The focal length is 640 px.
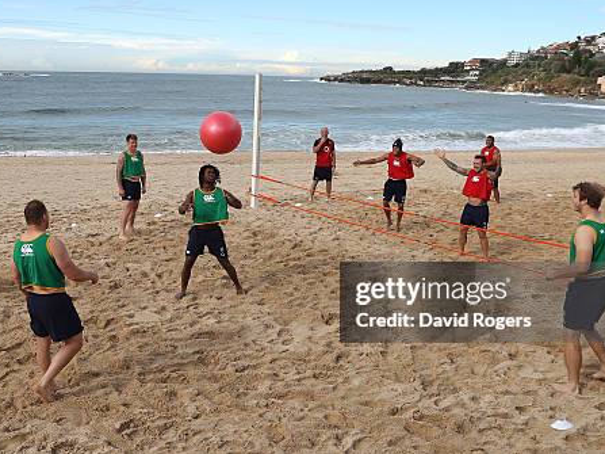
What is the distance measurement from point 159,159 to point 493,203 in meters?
11.6

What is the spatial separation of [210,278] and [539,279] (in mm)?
3638

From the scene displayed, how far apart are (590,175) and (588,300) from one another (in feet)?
44.9

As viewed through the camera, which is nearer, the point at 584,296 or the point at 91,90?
the point at 584,296

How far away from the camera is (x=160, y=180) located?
14612mm

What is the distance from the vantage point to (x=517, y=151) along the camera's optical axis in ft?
81.9

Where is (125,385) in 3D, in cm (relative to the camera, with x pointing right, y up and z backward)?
(-129, -115, -458)

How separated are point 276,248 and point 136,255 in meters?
1.79

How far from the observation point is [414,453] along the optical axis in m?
3.86

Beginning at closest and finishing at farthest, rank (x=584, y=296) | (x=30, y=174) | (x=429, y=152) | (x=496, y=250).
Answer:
(x=584, y=296)
(x=496, y=250)
(x=30, y=174)
(x=429, y=152)

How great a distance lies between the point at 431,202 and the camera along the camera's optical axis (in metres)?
11.8

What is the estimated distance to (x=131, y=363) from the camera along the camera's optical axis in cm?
495

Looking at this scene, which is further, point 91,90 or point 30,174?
point 91,90

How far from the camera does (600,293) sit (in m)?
4.42

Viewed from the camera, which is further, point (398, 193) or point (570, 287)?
point (398, 193)

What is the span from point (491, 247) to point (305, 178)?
7175mm

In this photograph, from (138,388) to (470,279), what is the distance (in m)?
4.24

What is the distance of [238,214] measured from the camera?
1016 cm

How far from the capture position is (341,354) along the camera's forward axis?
5.24 metres

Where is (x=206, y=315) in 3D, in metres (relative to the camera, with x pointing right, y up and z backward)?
(-0.92, -0.84, -6.04)

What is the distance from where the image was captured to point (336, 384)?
471cm

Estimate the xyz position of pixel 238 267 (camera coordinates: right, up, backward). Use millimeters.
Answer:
(-755, -481, -7536)

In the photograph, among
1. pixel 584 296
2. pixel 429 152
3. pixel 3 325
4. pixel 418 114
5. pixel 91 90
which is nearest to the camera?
pixel 584 296
